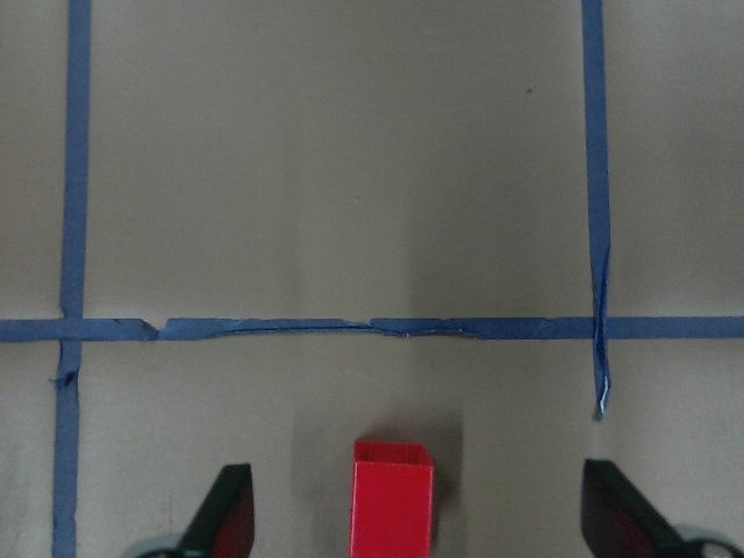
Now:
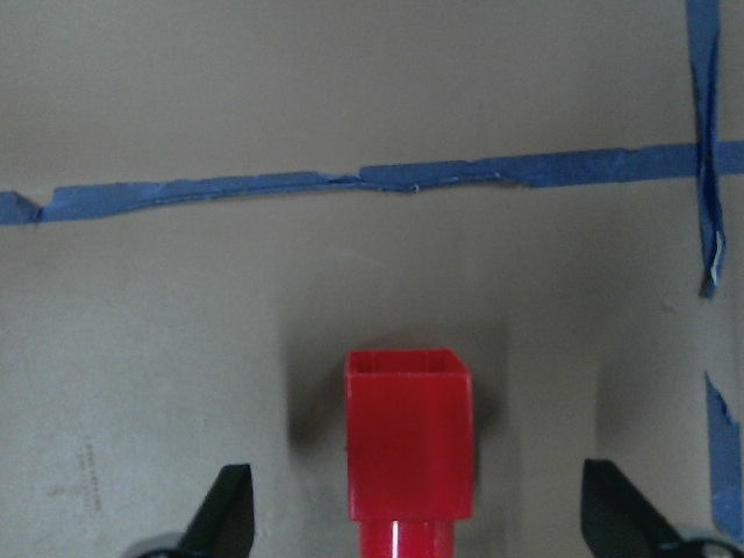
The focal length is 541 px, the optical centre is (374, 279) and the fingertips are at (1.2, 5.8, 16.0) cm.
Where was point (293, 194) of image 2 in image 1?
[325, 333]
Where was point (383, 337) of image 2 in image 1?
[377, 431]
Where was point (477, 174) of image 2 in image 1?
[447, 328]
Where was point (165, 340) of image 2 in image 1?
[230, 425]
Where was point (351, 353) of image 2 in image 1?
[356, 443]
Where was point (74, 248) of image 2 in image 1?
[176, 359]
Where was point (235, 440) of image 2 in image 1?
[271, 499]
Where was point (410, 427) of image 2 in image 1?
[392, 500]
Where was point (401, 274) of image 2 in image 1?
[393, 390]
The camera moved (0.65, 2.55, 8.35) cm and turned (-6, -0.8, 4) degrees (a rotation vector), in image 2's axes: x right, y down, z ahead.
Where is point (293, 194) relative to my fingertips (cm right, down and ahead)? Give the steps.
In image 1: (325, 333)
Lens distortion: small
Corrected for the turn = (325, 333) rotated by (6, 0.8, -4) degrees = (335, 279)
Disparity in y = 279 - 194 = 85 px
Pixels from centre = 279 - 279 = 0 px
Depth = (focal length × move down - pixels from centre × move ahead) / disparity = (541 × 2.55 - 0 × 8.35) / 85 = (1379.55 - 0) / 85 = 1379.55 / 85 = 16.2 cm
Right of the camera = (x - centre x) × depth / focal length = (293 - 374) × 16.2 / 541 = -2.4 cm
Down from the camera = (y - centre y) × depth / focal length = (194 - 279) × 16.2 / 541 = -2.5 cm
Offset = (right, down, depth) - fingertips = (-2.4, -2.5, 16.2) - (1.2, 5.8, 16.0) = (-3.6, -8.3, 0.2) cm
Between the fingers? no
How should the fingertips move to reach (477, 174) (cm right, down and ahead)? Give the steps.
In image 1: (447, 328)
Lens distortion: small
Corrected for the turn = (447, 328) rotated by (6, 0.8, -4) degrees = (456, 266)
Disparity in y = 266 - 174 = 92 px
Pixels from centre = 266 - 279 = -13 px
Depth = (focal length × move down - pixels from centre × move ahead) / disparity = (541 × 2.55 - (-13) × 8.35) / 92 = (1379.55 - (-108.55)) / 92 = 1488.1 / 92 = 16.2 cm
Right of the camera = (x - centre x) × depth / focal length = (477 - 374) × 16.2 / 541 = 3.1 cm
Down from the camera = (y - centre y) × depth / focal length = (174 - 279) × 16.2 / 541 = -3.1 cm
Offset = (right, down, depth) - fingertips = (3.1, -3.1, 16.2) - (1.2, 5.8, 16.0) = (1.9, -8.9, 0.2) cm
Between the fingers? no
